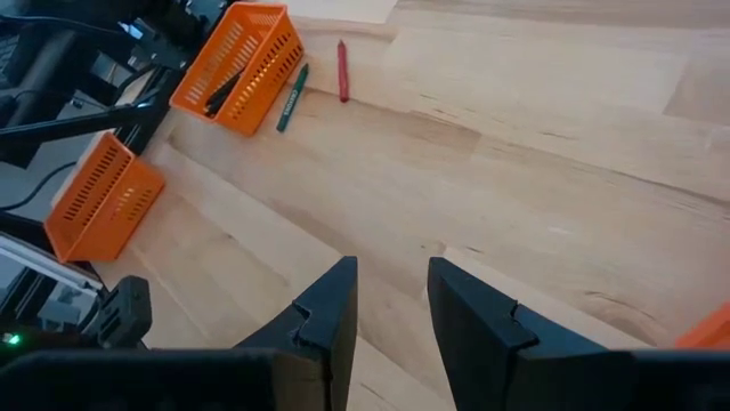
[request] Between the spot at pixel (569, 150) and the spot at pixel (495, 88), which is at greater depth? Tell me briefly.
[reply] I think the spot at pixel (495, 88).
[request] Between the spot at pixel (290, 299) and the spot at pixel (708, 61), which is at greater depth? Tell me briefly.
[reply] I think the spot at pixel (290, 299).
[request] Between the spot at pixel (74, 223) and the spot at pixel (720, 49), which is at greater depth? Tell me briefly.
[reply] I think the spot at pixel (74, 223).
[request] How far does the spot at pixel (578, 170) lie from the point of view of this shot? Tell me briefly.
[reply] That's 0.249 m.
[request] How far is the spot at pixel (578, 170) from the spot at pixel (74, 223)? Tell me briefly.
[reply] Approximately 0.607 m.
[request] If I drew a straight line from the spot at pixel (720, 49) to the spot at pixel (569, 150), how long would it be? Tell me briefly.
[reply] I get 0.106 m.
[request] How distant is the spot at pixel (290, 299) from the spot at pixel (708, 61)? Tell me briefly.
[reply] Roughly 0.347 m in a straight line.
